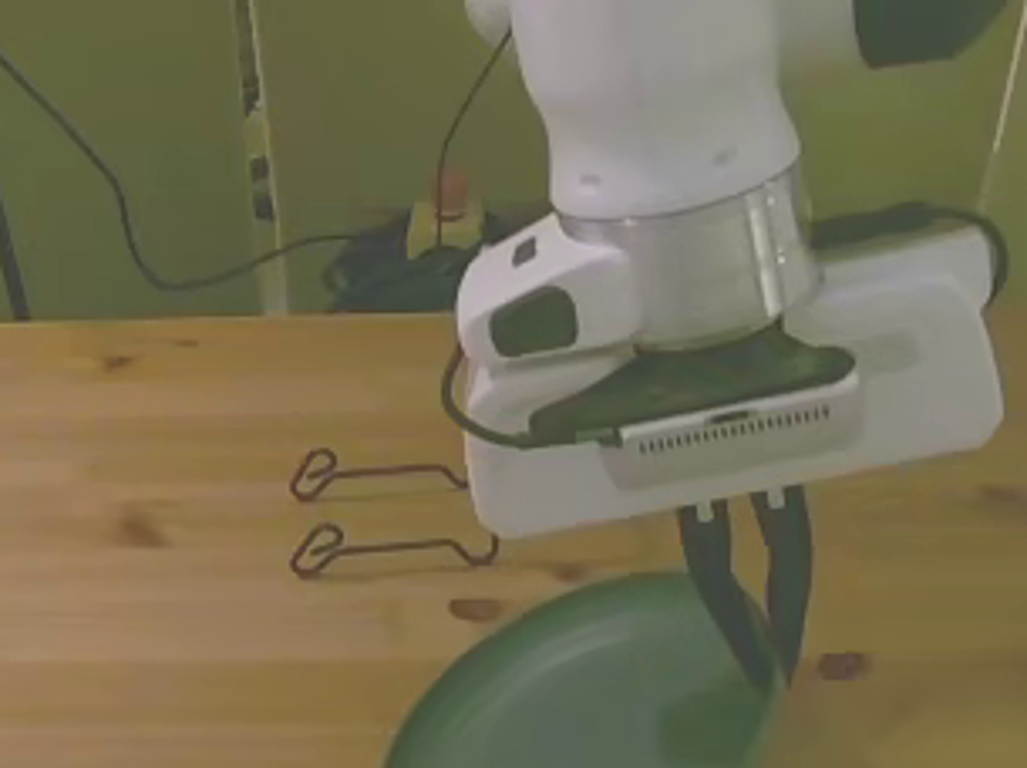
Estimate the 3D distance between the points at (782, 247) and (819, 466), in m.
0.094
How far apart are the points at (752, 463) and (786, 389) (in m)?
0.032
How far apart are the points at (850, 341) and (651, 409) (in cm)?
7.3
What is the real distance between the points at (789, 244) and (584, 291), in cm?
7.0
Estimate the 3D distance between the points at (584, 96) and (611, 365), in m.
0.099
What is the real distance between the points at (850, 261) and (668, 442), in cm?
9.1
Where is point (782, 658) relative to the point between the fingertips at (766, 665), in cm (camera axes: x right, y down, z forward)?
0.3, -0.6, -1.6
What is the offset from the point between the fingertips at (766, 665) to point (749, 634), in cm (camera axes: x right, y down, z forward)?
-1.2, -1.6, -1.9
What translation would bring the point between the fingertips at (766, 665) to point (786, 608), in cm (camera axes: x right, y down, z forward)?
0.1, -2.8, -2.6
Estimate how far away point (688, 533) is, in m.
0.507
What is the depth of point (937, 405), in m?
0.467
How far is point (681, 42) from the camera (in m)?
0.396
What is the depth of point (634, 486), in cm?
49.2
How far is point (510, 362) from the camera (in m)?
0.460
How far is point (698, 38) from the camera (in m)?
0.397
